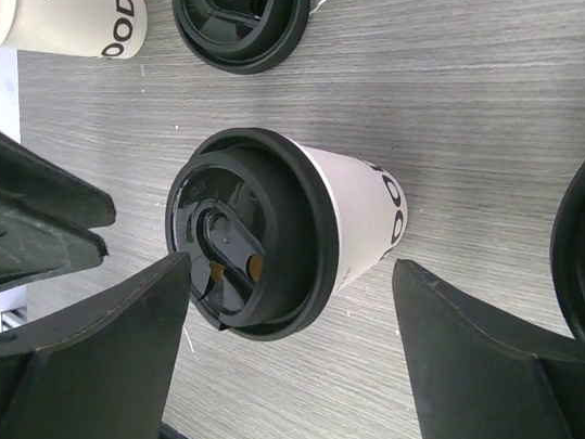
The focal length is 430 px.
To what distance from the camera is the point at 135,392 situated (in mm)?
101

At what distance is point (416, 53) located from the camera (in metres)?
0.240

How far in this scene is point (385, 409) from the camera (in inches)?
10.81

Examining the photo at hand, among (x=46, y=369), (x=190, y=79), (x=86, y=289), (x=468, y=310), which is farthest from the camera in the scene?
(x=86, y=289)

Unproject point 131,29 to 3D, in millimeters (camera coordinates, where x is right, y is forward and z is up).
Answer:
(-136, 358, 160)

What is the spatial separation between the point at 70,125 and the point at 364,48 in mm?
346

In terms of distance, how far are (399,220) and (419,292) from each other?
0.393 feet

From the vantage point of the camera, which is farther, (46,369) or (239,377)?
(239,377)

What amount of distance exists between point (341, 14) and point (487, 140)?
120 millimetres

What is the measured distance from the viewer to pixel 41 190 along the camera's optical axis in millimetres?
190

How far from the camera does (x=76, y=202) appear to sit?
19.7 centimetres

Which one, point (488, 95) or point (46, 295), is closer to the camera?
point (488, 95)

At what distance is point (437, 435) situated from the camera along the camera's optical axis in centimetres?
10.2

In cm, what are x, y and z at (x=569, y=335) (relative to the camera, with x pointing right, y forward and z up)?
(14.0, 21.1, -5.9)

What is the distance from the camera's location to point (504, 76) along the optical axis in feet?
0.707

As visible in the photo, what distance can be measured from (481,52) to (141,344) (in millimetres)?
214

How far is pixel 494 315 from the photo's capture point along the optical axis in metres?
0.092

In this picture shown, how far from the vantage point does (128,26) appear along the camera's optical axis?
1.162ft

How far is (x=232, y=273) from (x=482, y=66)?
0.168 metres

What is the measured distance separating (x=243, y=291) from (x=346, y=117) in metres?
0.149

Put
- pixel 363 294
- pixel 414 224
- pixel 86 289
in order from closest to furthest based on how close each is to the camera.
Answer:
1. pixel 414 224
2. pixel 363 294
3. pixel 86 289

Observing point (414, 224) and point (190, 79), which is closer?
point (414, 224)

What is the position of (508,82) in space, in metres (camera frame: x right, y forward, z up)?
(0.111, 0.215, 0.070)
